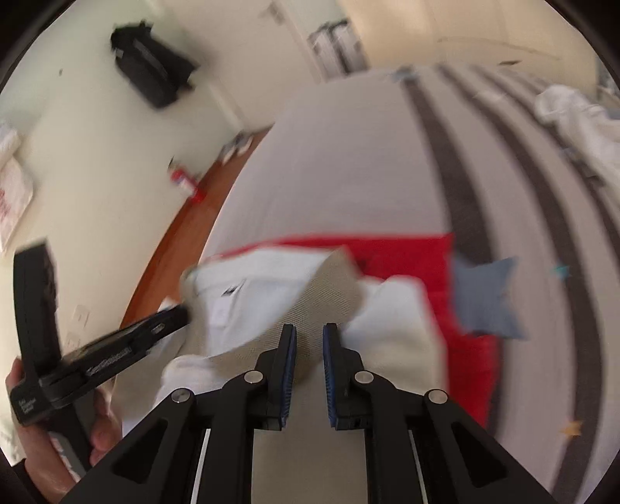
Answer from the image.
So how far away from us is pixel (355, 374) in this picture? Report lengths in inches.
Estimated at 3.1 in.
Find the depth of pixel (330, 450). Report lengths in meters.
Roughly 0.129 m.
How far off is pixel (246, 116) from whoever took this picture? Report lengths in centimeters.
Approximately 204.2 cm.
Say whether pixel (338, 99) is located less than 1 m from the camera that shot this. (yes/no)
Yes
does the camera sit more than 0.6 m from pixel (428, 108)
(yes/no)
No
